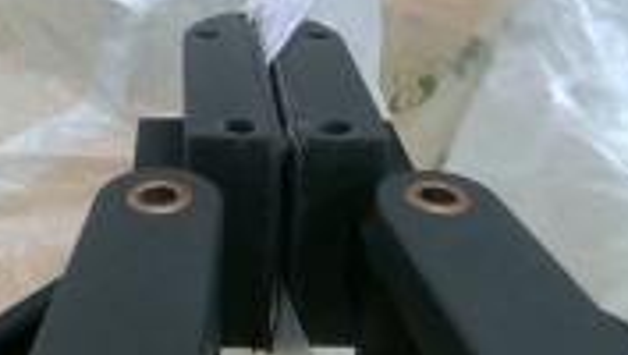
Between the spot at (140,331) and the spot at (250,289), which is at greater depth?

That would be the spot at (250,289).

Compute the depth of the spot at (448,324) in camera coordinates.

Close to 6.5 centimeters.

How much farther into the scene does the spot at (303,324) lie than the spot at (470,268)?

Around 2.6 centimeters, I think.

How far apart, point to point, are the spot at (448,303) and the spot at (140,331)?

My estimate is 2.5 centimeters.

